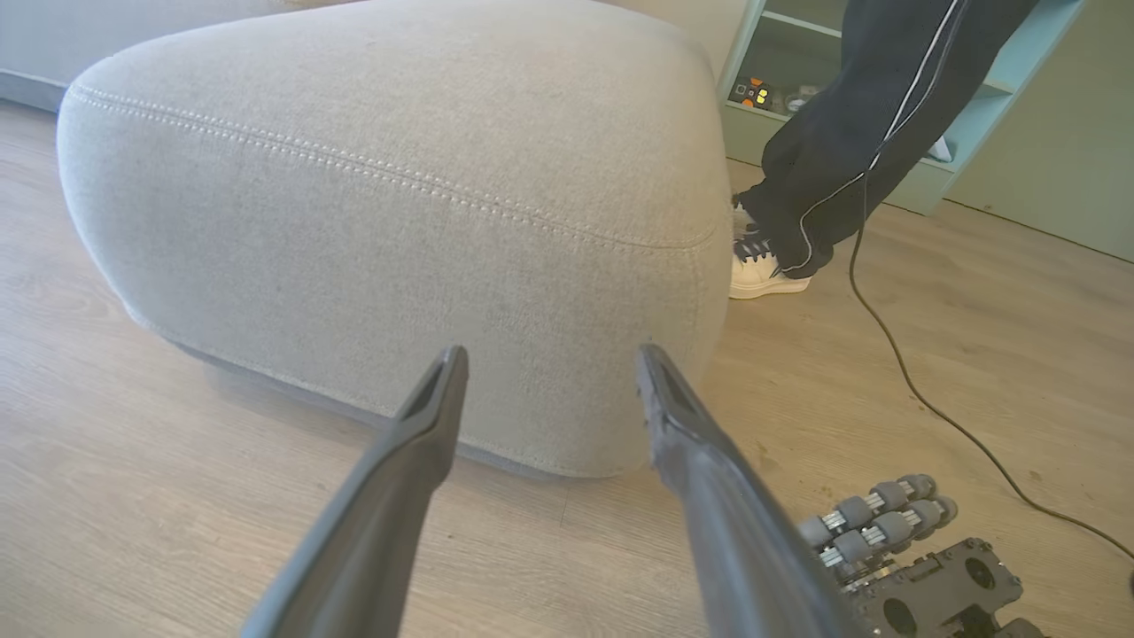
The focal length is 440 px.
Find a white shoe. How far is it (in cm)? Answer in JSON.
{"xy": [757, 277], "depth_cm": 88.2}
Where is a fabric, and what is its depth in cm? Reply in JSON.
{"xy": [384, 180], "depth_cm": 27.6}
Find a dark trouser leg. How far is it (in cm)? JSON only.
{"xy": [804, 202], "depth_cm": 78.0}
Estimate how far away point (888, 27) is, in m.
0.567
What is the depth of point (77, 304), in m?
0.551
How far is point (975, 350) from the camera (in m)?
0.903
